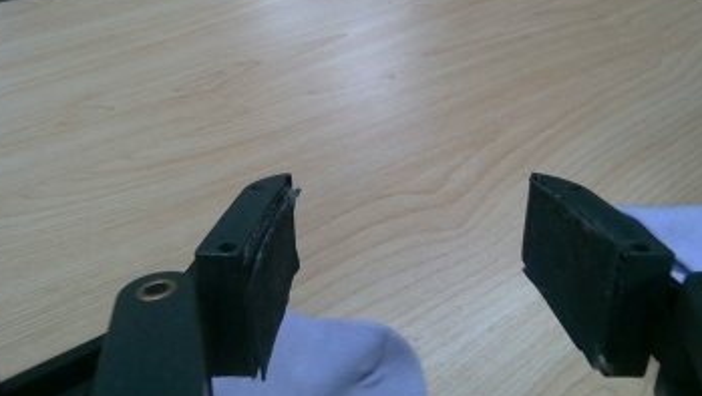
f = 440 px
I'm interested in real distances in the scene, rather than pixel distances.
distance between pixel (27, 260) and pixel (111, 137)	0.084 metres.
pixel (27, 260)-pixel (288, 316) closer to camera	Pixel (288, 316).
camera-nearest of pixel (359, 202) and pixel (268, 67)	Pixel (359, 202).
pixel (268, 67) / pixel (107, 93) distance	0.106 metres.
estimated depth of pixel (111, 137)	0.263 metres.
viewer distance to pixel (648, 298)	0.068 metres.
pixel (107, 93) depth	0.288 metres.
